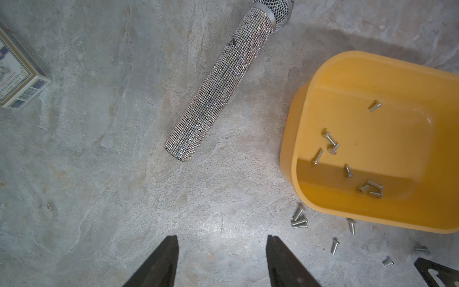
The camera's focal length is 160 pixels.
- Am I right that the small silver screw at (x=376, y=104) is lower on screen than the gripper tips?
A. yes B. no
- B.
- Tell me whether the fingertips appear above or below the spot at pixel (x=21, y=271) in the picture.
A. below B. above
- B.
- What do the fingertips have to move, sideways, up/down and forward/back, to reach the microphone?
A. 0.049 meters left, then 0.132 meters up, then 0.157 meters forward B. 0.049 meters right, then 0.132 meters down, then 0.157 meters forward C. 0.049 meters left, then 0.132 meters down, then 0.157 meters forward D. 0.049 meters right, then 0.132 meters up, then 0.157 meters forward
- D.
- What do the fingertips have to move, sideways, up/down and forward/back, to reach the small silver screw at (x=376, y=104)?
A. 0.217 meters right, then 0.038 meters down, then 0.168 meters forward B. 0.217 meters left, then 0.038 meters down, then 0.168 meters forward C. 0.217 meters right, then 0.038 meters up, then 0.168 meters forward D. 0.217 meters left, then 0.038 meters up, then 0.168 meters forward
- C.
